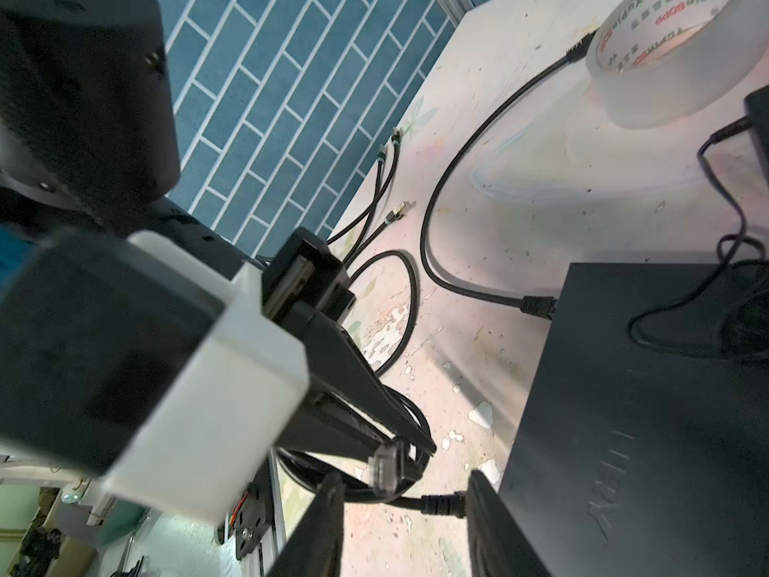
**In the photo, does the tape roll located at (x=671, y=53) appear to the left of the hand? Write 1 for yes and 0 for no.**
0

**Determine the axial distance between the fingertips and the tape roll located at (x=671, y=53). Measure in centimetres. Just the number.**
17.3

